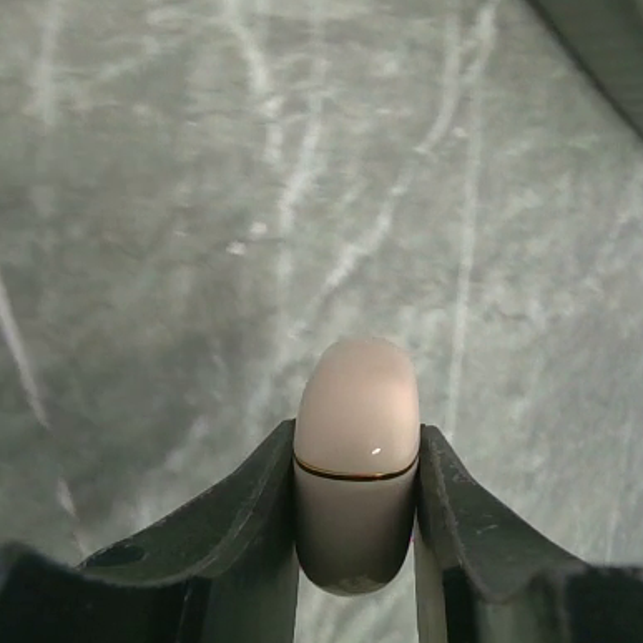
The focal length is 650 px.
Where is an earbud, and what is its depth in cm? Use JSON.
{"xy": [356, 439], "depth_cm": 10.9}
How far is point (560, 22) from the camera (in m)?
0.321
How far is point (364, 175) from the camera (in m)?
0.239
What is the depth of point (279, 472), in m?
0.110
